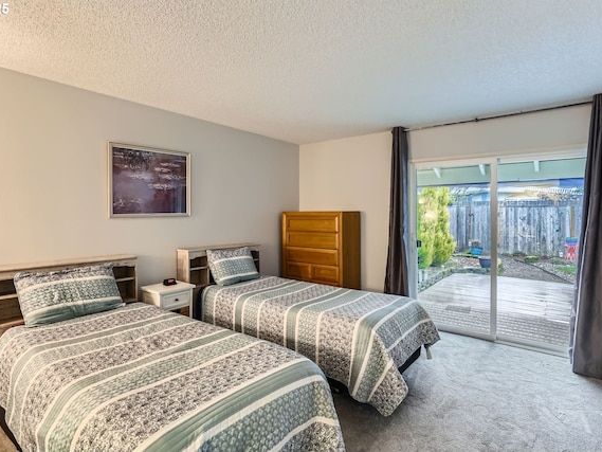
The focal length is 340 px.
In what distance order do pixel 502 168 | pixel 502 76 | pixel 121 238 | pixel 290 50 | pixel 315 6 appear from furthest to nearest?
1. pixel 502 168
2. pixel 121 238
3. pixel 502 76
4. pixel 290 50
5. pixel 315 6

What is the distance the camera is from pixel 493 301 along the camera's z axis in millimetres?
3651

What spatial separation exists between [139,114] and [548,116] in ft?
12.8

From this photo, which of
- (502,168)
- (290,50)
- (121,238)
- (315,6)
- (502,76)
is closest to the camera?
(315,6)

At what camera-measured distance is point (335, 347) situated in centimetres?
236

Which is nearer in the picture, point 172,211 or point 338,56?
point 338,56

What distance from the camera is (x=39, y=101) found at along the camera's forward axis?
2562 mm

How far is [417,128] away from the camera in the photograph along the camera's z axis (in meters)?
3.97

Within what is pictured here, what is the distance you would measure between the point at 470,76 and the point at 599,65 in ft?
2.69

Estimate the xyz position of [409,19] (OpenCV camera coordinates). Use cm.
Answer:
(58, -109, 178)

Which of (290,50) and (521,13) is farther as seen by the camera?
(290,50)

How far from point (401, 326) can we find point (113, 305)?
2.20 m

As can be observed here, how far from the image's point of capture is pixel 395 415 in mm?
2300

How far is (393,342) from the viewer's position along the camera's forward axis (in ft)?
7.94

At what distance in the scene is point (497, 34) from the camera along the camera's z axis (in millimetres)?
1932

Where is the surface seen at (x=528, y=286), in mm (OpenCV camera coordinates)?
(2454, 651, 3632)

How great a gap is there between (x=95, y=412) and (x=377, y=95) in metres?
2.87

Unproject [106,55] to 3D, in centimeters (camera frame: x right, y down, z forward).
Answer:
(-127, -111, 219)

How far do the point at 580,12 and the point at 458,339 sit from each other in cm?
305

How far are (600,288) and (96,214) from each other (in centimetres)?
432

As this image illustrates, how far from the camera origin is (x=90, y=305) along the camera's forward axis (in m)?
2.40

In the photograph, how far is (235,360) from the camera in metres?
1.72
